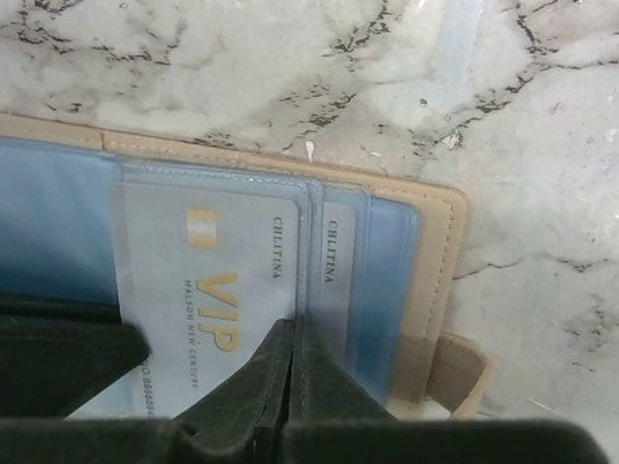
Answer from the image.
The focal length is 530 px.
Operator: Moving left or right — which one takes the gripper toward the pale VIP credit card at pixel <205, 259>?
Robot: left
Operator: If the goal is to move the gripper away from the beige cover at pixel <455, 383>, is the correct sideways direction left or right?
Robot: left
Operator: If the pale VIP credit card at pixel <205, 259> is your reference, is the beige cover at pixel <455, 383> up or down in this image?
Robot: down
